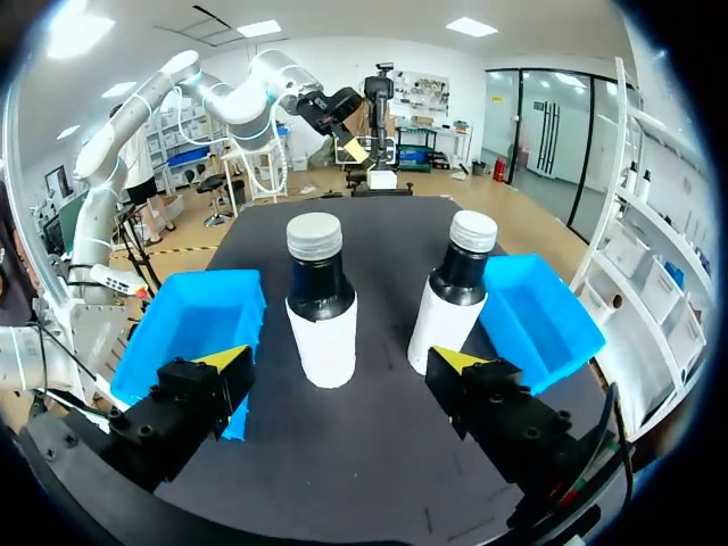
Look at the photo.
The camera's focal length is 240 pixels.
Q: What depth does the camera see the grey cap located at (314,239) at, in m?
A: The depth is 0.156 meters.
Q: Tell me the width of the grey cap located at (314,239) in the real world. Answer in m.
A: Close to 0.038 meters.
